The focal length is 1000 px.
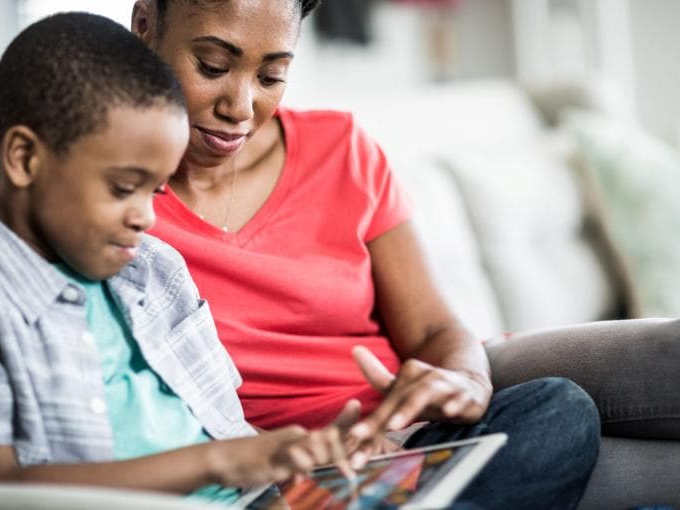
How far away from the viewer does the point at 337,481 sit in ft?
3.22

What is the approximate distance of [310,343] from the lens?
1.34 meters

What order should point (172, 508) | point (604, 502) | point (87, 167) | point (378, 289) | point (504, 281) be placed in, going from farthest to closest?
point (504, 281) > point (378, 289) > point (604, 502) > point (87, 167) > point (172, 508)

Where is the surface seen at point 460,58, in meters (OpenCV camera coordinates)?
(0.64, -1.05, 5.33)

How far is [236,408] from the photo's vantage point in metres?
1.13

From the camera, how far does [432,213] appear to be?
2128mm

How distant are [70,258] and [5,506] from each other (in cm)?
29

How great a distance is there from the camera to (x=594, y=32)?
4470mm

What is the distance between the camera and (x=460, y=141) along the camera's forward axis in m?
2.60

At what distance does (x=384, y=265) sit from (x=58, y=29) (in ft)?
1.96

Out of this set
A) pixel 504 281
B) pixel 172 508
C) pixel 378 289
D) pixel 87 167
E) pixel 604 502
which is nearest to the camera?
pixel 172 508

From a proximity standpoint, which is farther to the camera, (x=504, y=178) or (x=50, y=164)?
(x=504, y=178)

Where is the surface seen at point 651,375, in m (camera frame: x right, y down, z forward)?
(0.38, 0.15, 1.21)

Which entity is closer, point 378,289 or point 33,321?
point 33,321

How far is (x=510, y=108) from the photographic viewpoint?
2865 millimetres

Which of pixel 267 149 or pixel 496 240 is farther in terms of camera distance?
pixel 496 240

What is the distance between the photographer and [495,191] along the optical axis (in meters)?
2.29

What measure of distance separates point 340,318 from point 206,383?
0.99 feet

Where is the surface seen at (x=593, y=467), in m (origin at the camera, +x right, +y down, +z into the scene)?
(0.29, 0.25, 1.15)

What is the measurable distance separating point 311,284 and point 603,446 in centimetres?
43

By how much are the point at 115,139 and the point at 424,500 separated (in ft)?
1.42

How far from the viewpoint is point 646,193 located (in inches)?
95.6

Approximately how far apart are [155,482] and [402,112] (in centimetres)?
171
